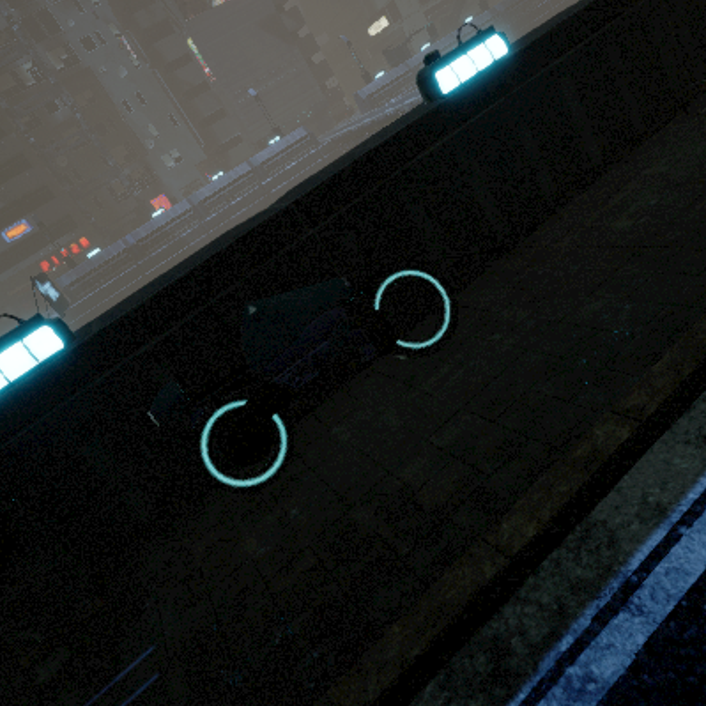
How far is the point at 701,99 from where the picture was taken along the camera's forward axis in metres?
7.93

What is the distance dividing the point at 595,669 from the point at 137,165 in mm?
59053

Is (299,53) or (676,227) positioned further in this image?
(299,53)

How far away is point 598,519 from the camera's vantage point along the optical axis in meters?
3.31

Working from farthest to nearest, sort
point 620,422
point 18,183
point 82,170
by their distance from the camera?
point 82,170
point 18,183
point 620,422

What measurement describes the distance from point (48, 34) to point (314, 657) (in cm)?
6084

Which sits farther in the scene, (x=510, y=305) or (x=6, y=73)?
(x=6, y=73)

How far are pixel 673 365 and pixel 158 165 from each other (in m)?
58.0

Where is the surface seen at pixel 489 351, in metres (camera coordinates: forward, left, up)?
(5.39, -1.30, 0.04)

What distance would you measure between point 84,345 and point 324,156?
46.4 metres

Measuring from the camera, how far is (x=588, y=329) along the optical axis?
4.82 meters

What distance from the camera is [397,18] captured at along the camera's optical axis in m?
70.7

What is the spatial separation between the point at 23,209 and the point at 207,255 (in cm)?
5168

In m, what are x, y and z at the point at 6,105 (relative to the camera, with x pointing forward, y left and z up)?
(46.93, 29.32, 21.12)

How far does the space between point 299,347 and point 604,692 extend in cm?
368

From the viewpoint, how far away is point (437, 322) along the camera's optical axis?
595cm

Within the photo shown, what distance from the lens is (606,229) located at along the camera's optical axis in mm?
6184

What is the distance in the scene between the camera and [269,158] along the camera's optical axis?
46.9 meters

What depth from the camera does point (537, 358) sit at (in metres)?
4.88

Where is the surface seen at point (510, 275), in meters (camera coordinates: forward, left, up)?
(6.51, -1.83, 0.93)

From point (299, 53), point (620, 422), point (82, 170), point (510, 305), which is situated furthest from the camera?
point (299, 53)

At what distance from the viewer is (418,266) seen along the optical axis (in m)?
5.91

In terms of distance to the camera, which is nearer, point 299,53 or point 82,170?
point 82,170
